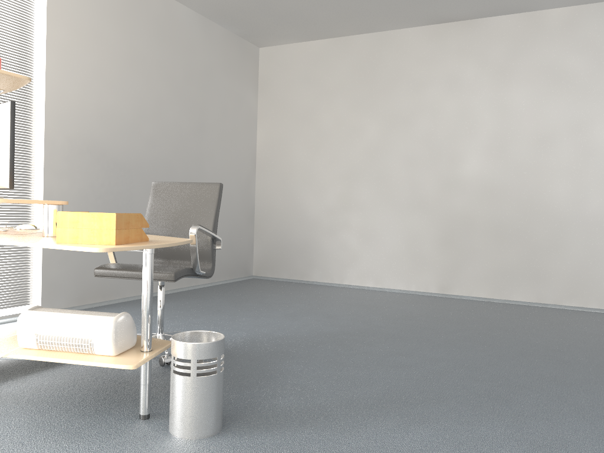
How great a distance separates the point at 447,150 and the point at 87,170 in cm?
366

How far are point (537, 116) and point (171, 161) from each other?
3753mm

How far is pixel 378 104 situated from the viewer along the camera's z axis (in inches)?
239

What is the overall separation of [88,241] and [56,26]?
9.78ft

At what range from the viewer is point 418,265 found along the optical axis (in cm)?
587

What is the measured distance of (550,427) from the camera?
7.20 ft

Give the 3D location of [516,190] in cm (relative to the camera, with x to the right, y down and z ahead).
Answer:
(222, -37, 540)

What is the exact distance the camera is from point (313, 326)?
4024 mm

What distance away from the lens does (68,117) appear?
4.24 metres

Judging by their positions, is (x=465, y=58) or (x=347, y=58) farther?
(x=347, y=58)

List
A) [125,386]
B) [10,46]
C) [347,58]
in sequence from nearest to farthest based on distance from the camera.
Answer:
1. [125,386]
2. [10,46]
3. [347,58]

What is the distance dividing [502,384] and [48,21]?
4.08 m

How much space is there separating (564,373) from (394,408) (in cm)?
125

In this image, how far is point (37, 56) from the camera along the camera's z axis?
4.08m

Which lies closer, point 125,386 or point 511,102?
point 125,386

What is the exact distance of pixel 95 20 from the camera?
14.6 feet

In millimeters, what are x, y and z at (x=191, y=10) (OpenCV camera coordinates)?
(-1174, -2288, 5550)

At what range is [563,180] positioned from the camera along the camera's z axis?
521cm

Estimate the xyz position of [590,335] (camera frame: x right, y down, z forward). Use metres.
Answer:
(2.20, 0.84, 3.99)

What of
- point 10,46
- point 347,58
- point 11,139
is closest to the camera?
point 11,139

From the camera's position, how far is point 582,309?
16.8 ft

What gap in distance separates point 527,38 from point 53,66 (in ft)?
14.7

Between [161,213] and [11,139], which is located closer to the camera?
[11,139]
